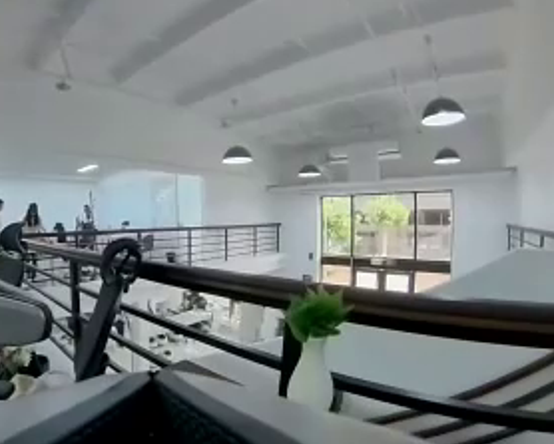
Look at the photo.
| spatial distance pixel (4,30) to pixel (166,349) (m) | 5.79 |
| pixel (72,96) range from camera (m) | 3.88 |
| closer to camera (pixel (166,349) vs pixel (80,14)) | pixel (80,14) |
